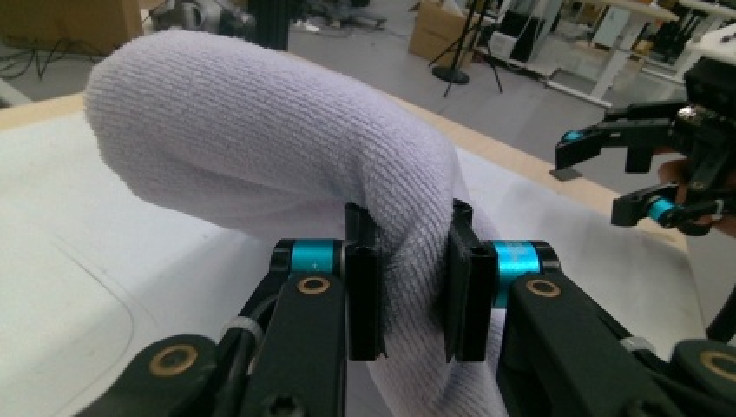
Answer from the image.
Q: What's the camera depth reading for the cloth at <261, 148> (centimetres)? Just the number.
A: 8.7
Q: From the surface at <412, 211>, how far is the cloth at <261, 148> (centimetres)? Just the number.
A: 3.7
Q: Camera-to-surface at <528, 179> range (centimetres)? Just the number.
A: 39.1
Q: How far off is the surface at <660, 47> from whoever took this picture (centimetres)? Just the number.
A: 392.2
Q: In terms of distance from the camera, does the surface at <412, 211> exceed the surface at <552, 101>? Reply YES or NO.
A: NO.
